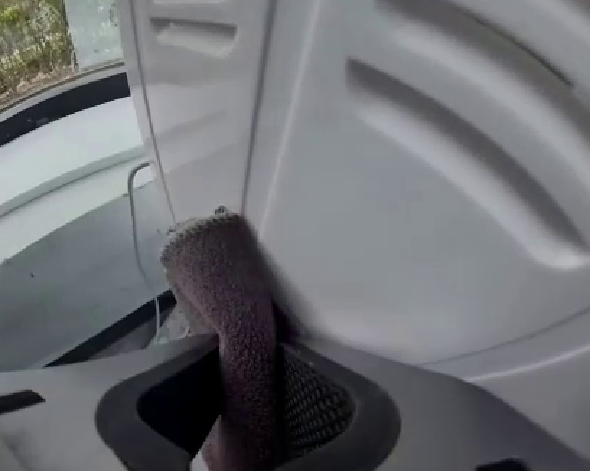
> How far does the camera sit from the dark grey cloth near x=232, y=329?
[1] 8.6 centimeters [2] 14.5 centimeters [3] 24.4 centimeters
[1]
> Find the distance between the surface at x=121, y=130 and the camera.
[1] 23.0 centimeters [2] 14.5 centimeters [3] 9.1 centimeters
[1]
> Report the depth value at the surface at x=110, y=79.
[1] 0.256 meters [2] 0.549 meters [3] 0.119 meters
[1]
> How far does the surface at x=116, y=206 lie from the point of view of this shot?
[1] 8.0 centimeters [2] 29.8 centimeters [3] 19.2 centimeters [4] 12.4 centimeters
[3]
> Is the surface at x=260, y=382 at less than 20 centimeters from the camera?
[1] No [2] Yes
[2]
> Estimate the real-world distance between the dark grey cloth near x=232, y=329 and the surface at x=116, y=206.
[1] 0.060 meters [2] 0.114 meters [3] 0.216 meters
[3]
